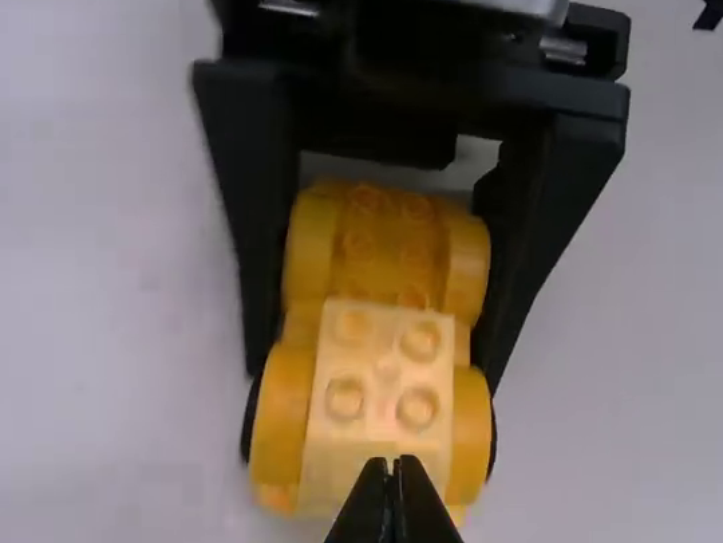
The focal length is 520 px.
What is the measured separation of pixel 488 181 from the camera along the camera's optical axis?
0.155 metres

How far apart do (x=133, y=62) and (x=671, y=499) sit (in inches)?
9.43

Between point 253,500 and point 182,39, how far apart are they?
0.574 ft

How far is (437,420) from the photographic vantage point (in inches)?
4.67

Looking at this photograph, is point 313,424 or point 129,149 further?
point 129,149

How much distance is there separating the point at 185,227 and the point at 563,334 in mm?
130

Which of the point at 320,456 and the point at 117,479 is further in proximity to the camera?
the point at 117,479

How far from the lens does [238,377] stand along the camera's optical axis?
0.153 meters

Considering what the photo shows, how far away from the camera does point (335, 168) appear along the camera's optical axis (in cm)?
19.2

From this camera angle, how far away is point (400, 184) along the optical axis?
193 millimetres

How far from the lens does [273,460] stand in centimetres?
11.8

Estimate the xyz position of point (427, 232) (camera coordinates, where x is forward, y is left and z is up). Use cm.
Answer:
(14.5, -1.8, 1.1)

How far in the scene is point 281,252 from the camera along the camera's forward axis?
13.5 centimetres

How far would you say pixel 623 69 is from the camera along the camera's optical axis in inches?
4.97

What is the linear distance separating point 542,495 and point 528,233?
79 mm

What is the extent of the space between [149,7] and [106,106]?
0.178 ft

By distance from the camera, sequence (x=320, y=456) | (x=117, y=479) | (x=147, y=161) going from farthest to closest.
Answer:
(x=147, y=161) > (x=117, y=479) > (x=320, y=456)

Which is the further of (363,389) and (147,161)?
(147,161)

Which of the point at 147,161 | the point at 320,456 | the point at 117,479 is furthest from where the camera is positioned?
the point at 147,161

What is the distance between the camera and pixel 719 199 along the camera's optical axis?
21.2 cm

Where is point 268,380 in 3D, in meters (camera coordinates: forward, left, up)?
(0.121, 0.021, -0.025)

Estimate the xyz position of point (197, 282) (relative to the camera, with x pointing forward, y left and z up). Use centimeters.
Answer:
(16.5, 5.1, -0.3)
